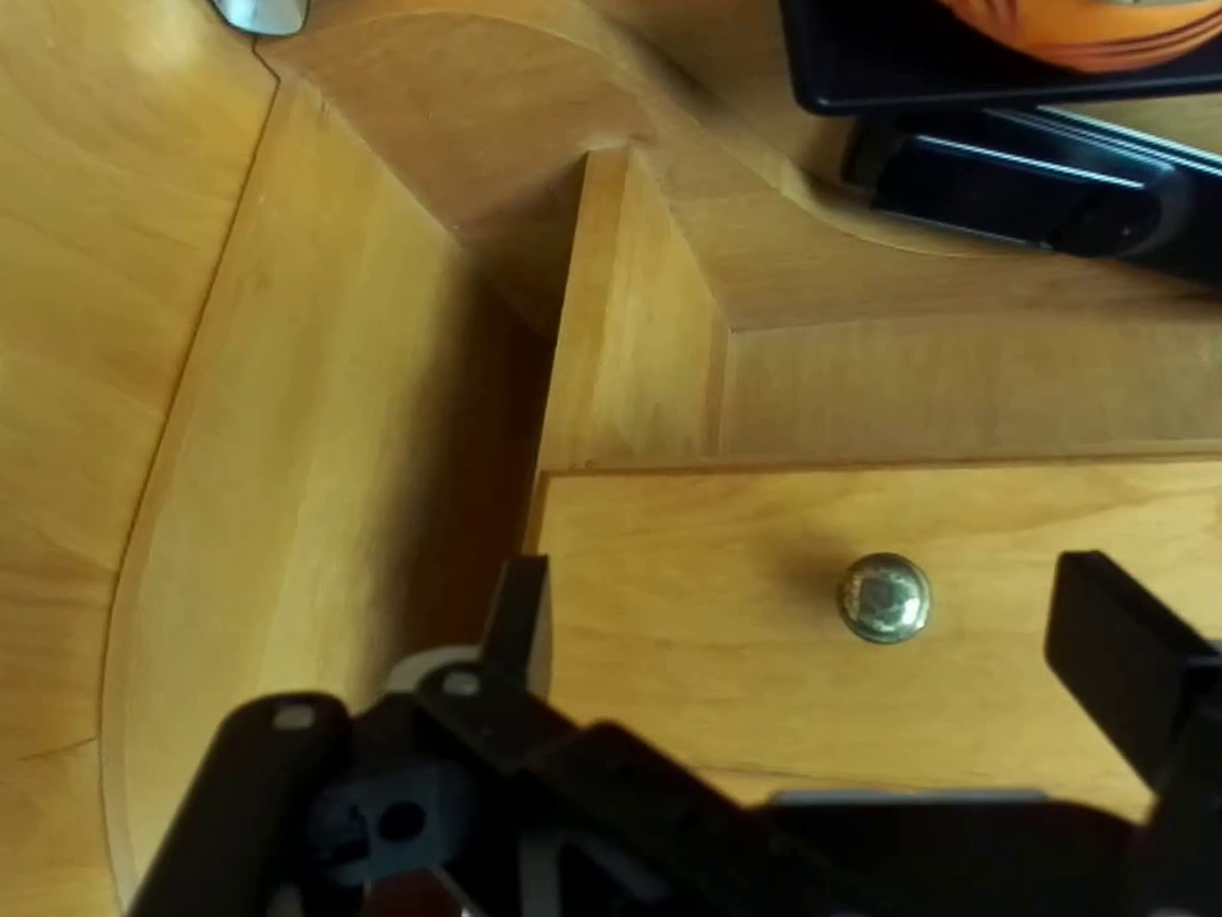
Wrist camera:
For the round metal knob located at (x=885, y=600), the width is 2.1 cm.
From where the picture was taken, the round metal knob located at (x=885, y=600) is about 21.6 cm away.
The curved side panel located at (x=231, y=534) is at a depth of 29.7 cm.
